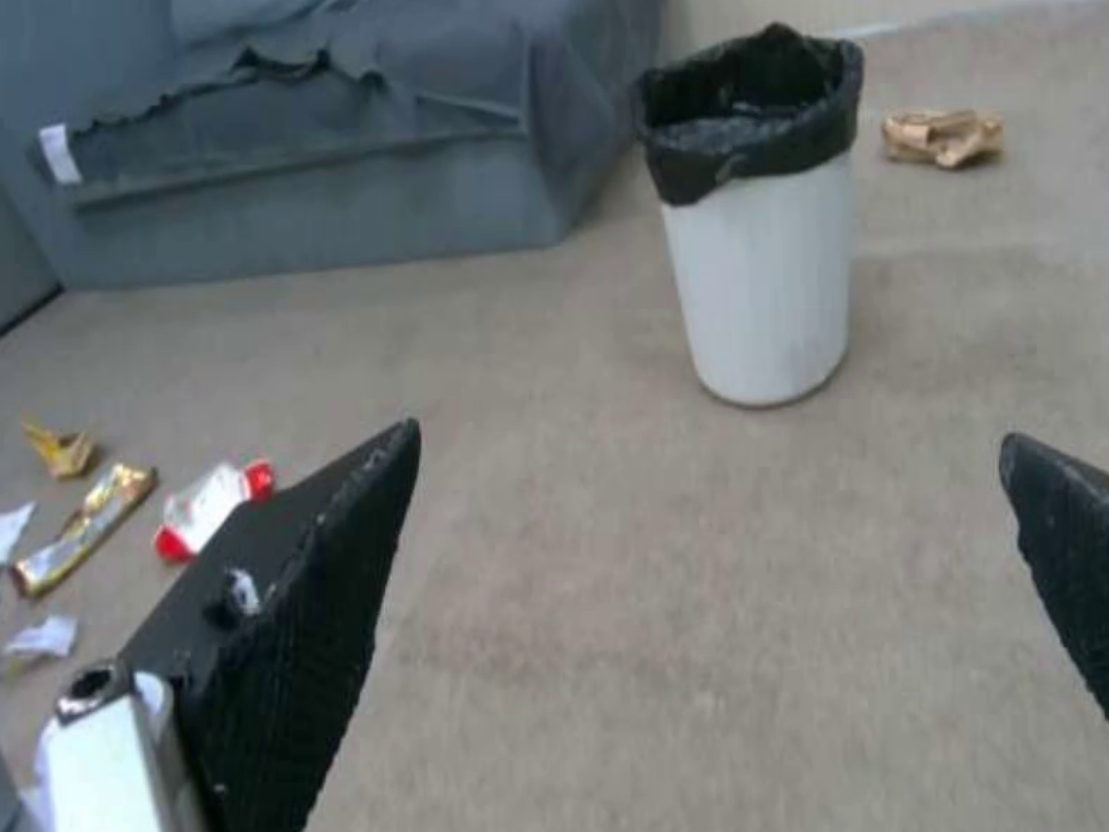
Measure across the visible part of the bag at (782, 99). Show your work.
Actual span ≈ 22.4 cm
Endpoints: (645, 145), (862, 73)
Span in the image = √((862 - 645)² + (145 - 73)²) = 229 px
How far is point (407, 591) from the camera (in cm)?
76.9
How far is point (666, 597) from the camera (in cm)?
68.5
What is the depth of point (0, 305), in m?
1.668
